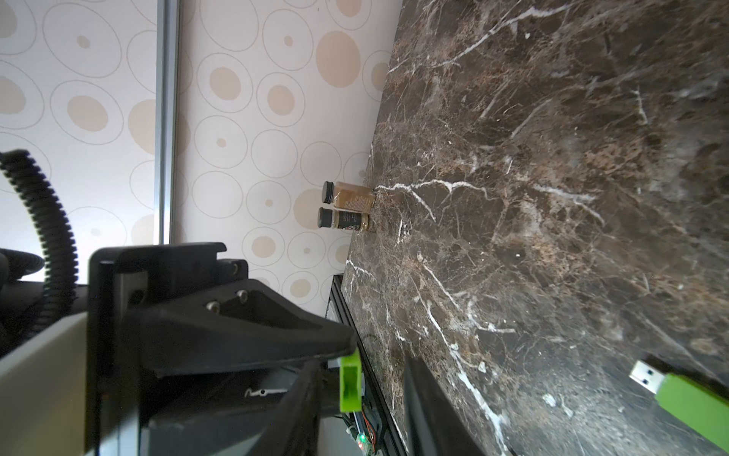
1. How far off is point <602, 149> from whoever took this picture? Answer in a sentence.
Point <602, 149> has a depth from the camera of 18.0 centimetres.
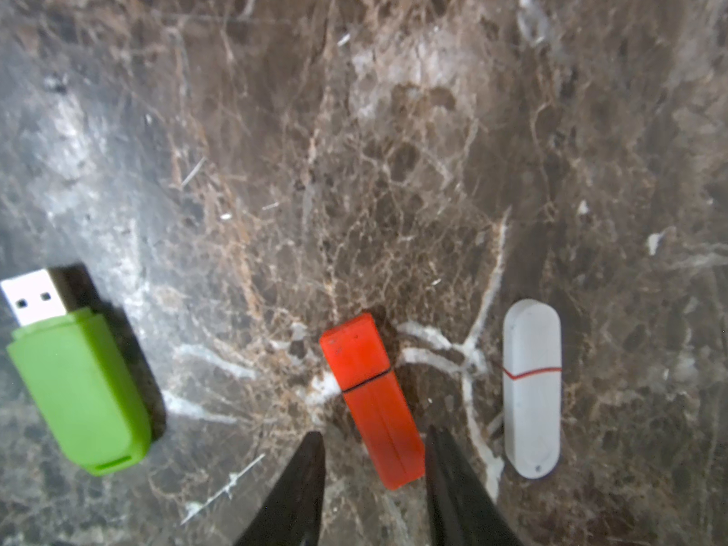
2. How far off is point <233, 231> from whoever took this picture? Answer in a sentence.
Point <233, 231> has a depth from the camera of 8.9 centimetres.
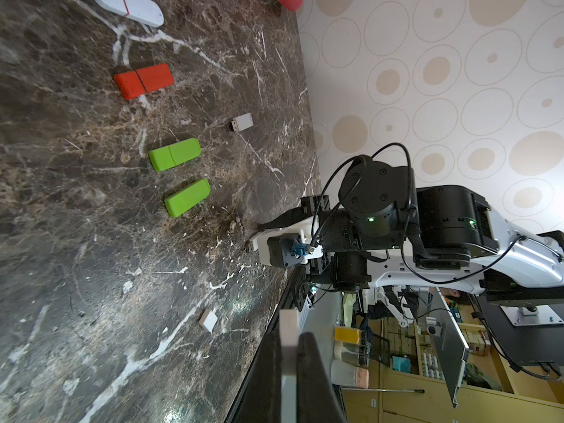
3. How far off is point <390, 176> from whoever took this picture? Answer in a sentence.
Point <390, 176> has a depth from the camera of 22.3 centimetres.
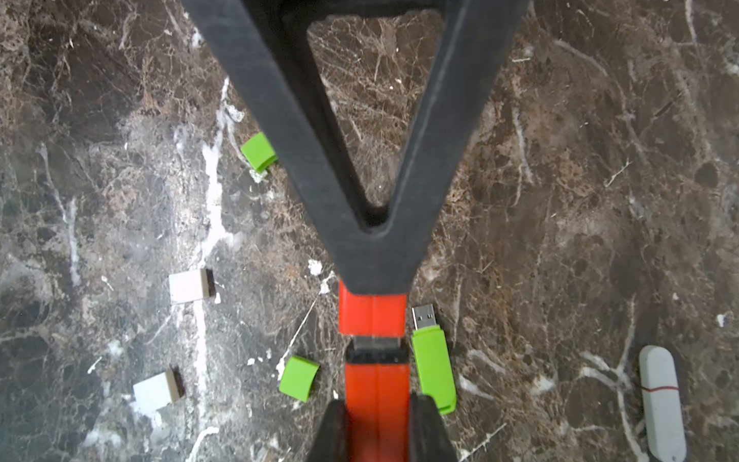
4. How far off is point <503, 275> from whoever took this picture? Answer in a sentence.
Point <503, 275> has a depth from the camera of 20.7 centimetres.
